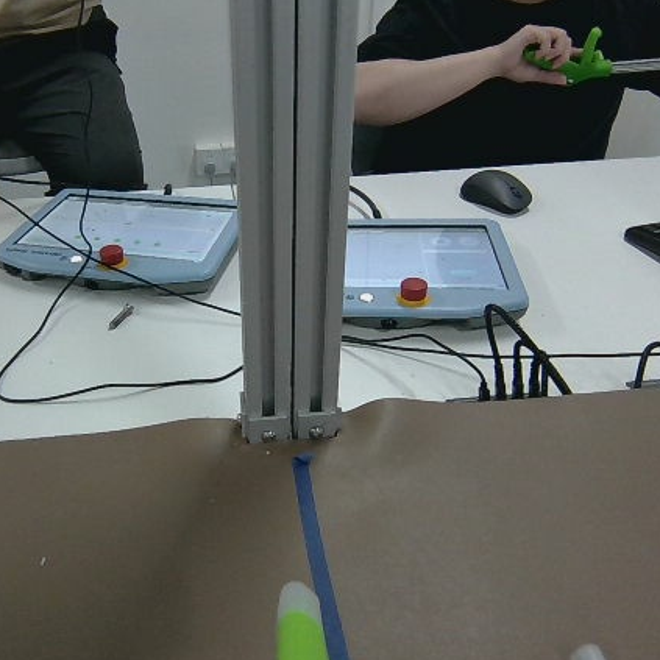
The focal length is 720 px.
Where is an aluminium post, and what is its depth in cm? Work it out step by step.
Pixel: (281, 202)
Edges: (239, 205), (347, 205)
Apparent span = 347 - 239 = 108 px
Physical span ≈ 6.1 cm
Depth = focal length * physical span / apparent span = 720 * 6.1 / 108 = 40.7 cm
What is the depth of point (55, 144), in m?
1.285
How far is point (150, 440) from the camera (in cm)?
50.8
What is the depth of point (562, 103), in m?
1.243
